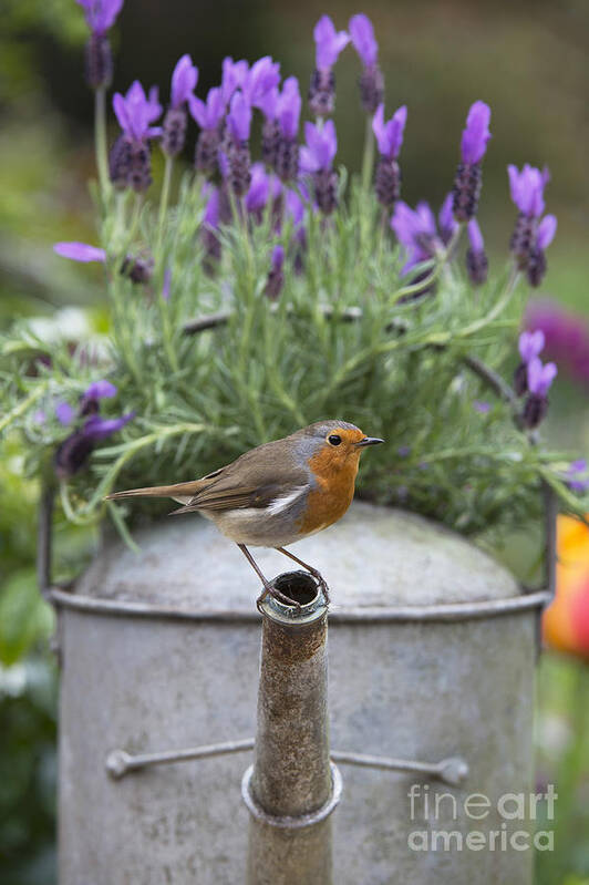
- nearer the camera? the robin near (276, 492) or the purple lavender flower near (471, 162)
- The robin.
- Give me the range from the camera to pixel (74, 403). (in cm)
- 94.3 cm.
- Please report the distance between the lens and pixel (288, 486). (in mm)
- 691 mm.
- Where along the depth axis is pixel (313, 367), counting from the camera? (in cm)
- 94.4 cm.
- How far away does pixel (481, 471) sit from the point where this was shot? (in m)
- 0.973 m.
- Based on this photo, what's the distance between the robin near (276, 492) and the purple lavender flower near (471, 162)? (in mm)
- 268 mm.
